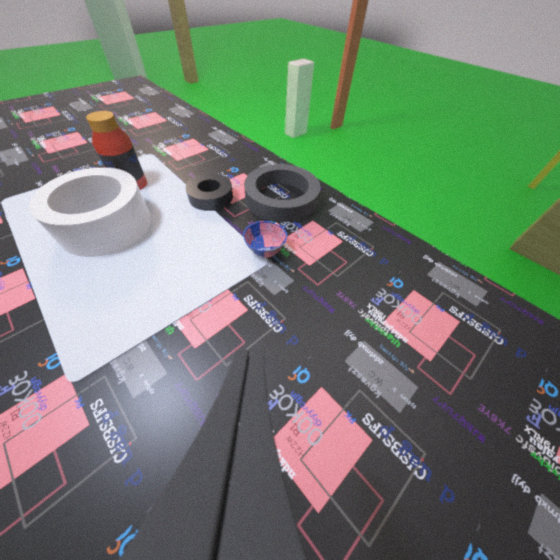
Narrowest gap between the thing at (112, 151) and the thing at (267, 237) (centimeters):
19.3
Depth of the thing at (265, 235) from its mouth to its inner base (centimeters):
1.6
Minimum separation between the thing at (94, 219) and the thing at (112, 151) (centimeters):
1.6
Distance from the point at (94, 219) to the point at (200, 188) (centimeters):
14.8
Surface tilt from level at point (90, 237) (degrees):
90
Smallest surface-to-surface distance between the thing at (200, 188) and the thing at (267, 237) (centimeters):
7.2
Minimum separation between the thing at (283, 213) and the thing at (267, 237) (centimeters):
2.8
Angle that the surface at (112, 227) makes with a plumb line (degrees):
0
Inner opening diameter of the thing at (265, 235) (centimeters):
4.9
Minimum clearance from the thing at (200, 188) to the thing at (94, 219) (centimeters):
5.4
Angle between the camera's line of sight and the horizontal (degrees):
53
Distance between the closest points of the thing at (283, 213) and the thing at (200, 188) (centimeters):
1.7
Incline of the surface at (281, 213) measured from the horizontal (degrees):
90
